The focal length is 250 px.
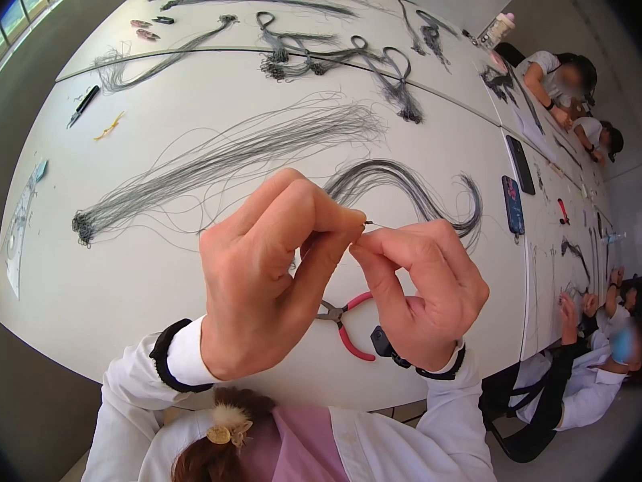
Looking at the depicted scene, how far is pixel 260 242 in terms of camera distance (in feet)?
0.28

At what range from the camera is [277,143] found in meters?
0.33

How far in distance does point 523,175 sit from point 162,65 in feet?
2.84

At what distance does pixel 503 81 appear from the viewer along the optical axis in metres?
0.58

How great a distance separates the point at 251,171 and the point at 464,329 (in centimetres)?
29.9

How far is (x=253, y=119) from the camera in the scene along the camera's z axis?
32.7cm

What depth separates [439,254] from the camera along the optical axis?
11.0 cm

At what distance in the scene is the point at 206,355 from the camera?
0.12 meters

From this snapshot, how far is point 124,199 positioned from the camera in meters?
0.26

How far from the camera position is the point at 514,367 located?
64.0cm

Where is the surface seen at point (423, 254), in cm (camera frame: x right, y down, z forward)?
(4.8, 0.6, 10.8)

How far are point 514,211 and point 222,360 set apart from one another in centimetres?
60.8

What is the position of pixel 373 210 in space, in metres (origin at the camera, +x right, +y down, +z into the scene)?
(0.168, -0.098, 0.782)

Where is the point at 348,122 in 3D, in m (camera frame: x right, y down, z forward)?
(0.045, -0.188, 0.362)

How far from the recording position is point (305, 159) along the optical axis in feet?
1.10
